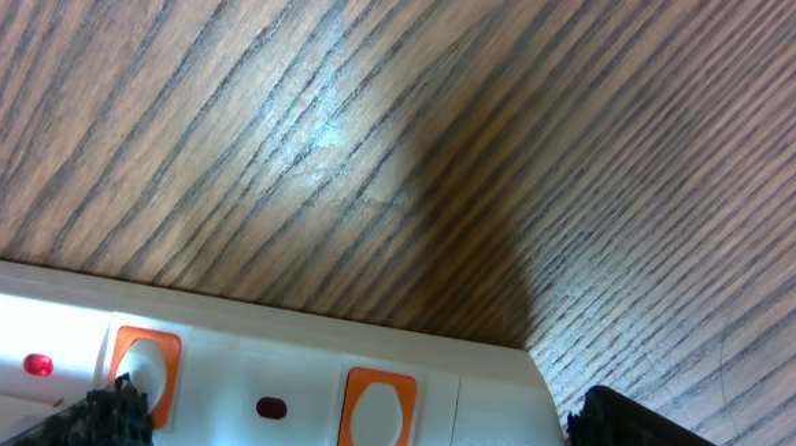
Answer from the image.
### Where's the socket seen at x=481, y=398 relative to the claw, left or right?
right

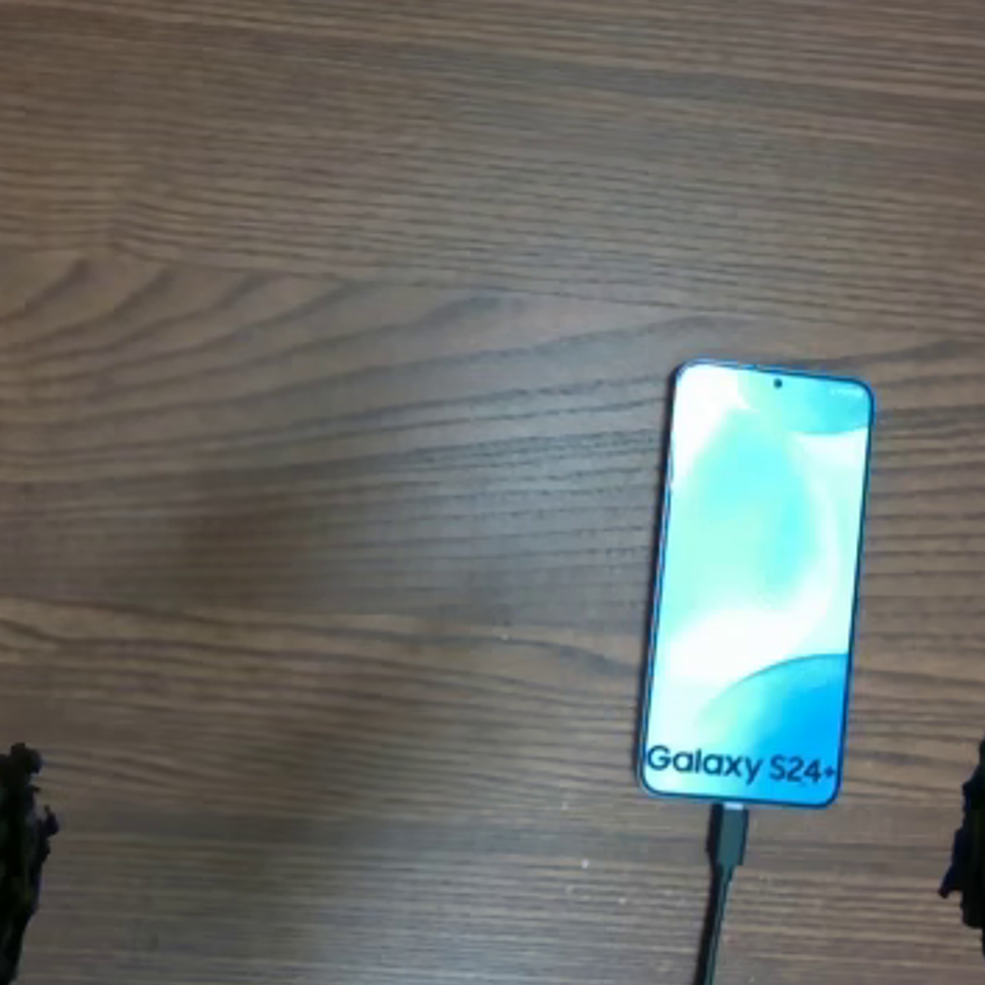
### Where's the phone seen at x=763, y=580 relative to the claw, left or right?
right

